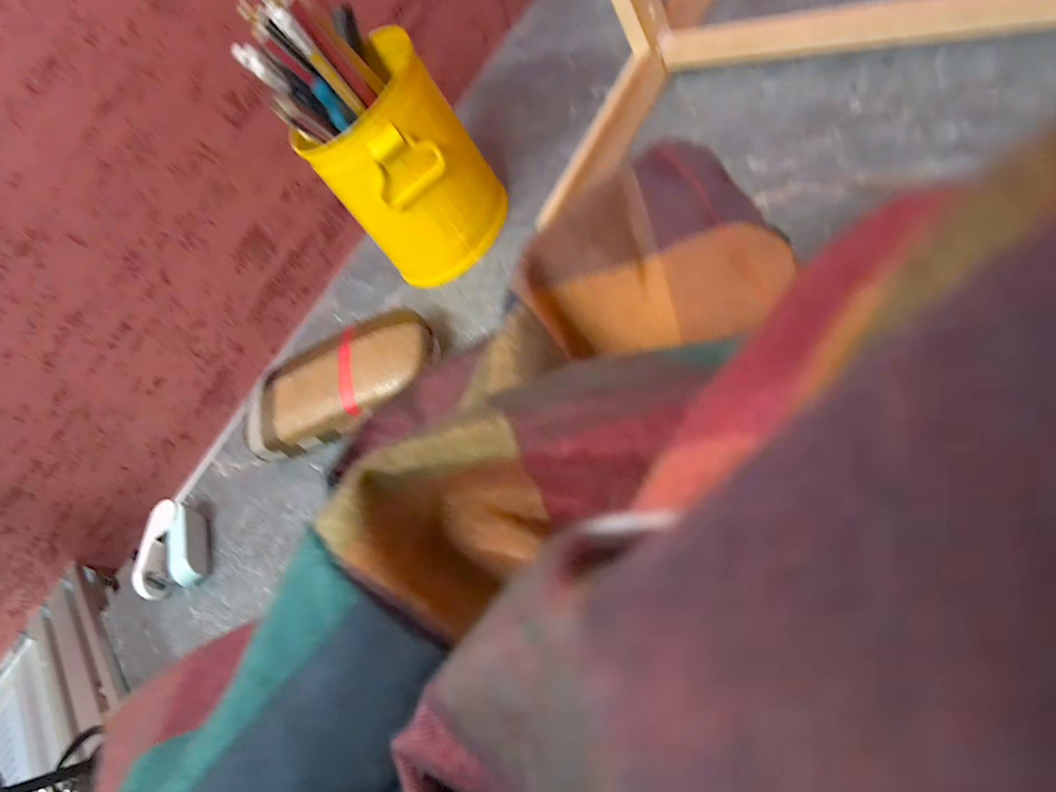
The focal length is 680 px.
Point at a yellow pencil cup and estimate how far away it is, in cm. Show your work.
Pixel: (405, 170)
Edge pixels: (350, 210), (457, 119)
Apparent size = √((457 - 350)² + (210 - 119)²) = 140 px
Actual size ≈ 8.3 cm
Distance from the camera = focal length · actual size / apparent size = 680 · 8.3 / 140 = 40.3 cm
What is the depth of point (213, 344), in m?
0.61
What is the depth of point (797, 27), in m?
0.36
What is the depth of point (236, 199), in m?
0.57
